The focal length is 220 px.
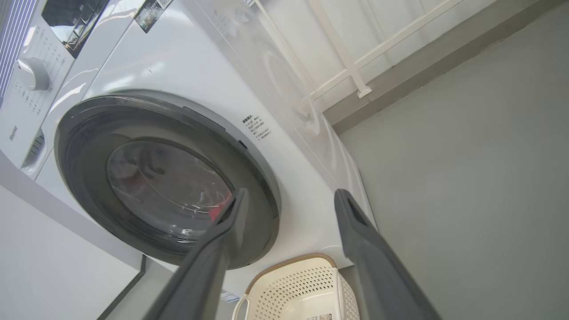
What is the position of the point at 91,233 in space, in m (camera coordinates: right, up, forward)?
(-1.465, -0.425, 1.626)

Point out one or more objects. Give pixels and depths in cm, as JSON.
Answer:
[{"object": "basket", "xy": [293, 284], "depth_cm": 65.2}, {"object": "door", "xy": [88, 146], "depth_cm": 41.2}]

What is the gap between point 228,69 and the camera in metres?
0.335

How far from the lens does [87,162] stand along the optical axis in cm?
44.1

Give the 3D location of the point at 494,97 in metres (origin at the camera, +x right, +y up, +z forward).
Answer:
(0.738, 0.282, 0.731)

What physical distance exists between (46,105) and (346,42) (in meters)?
1.309

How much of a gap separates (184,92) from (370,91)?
1139mm

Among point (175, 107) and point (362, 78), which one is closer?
point (175, 107)

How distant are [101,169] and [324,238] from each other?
53.6 centimetres

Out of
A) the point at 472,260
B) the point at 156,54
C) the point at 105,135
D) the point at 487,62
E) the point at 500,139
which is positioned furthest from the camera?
the point at 487,62

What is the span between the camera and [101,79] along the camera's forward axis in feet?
1.188

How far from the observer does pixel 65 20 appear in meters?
0.315

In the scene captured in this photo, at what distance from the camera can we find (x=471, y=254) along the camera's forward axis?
0.474 m

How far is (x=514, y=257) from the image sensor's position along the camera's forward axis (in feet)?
1.371

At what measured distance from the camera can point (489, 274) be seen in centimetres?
42.8

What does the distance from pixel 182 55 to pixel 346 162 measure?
579mm

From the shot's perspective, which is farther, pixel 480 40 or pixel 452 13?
pixel 452 13

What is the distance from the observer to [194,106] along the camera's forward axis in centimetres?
36.3
